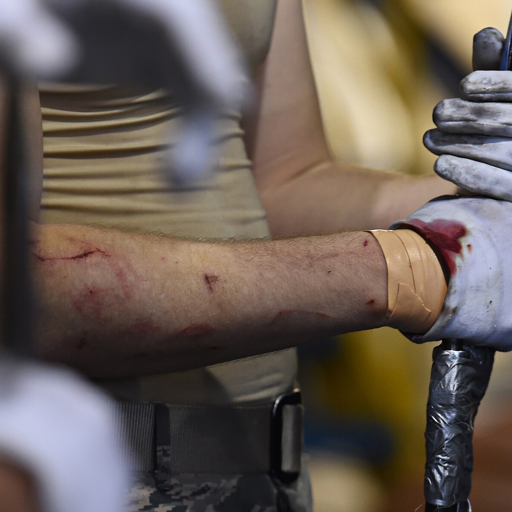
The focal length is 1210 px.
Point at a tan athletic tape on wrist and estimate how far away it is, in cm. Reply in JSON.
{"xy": [411, 280], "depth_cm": 71.1}
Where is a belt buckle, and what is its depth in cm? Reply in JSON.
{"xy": [286, 436], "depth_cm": 76.9}
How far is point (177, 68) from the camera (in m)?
0.458
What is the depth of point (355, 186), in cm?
90.1
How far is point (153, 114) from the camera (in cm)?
73.8
